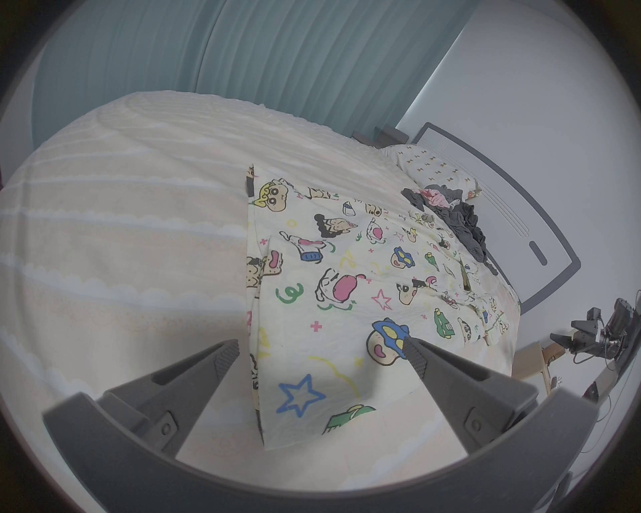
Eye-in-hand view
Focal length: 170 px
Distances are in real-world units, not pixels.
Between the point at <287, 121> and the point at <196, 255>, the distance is 786 mm.
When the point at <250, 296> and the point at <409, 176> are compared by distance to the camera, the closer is the point at <250, 296>.
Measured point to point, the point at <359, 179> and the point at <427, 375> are 477 mm apart.
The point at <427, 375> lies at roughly 62 mm from the camera.
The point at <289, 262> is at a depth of 144 mm.
